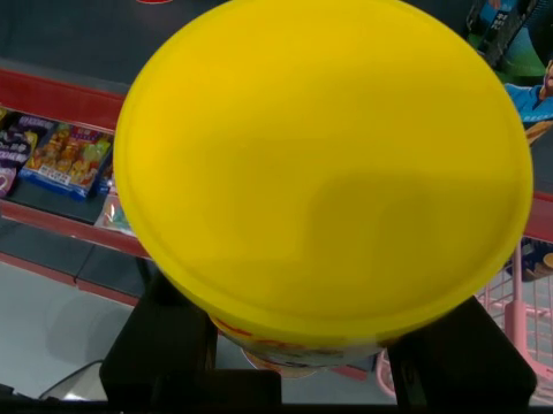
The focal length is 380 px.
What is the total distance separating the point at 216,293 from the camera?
63mm

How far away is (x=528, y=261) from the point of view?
1.842ft

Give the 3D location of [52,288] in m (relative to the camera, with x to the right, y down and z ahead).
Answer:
(-0.712, 0.258, 1.180)

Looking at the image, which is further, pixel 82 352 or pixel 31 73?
pixel 82 352

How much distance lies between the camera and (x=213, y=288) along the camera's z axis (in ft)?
0.208

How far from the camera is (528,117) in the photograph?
256 mm

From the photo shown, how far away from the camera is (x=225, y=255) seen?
2.57 inches

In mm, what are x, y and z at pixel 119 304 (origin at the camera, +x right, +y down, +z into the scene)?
(-486, 301, 1153)

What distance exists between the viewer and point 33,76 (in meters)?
0.349

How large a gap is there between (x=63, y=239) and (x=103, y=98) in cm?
97.9

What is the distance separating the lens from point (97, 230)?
28.98 inches

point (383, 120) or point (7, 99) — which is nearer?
point (383, 120)

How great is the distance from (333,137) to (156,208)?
0.120 feet

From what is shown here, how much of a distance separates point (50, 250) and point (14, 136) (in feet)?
1.470

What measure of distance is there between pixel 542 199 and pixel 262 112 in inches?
11.84

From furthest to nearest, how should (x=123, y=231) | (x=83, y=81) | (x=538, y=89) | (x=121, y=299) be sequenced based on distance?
(x=121, y=299), (x=123, y=231), (x=83, y=81), (x=538, y=89)

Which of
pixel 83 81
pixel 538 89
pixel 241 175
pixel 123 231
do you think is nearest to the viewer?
pixel 241 175

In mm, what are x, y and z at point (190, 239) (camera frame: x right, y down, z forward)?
(-15, 6, 66)

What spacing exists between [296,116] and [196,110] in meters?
0.020

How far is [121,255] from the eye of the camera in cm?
113.1

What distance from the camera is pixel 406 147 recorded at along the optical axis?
0.075 m

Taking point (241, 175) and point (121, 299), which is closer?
point (241, 175)

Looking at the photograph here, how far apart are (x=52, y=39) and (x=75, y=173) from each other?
43.3cm
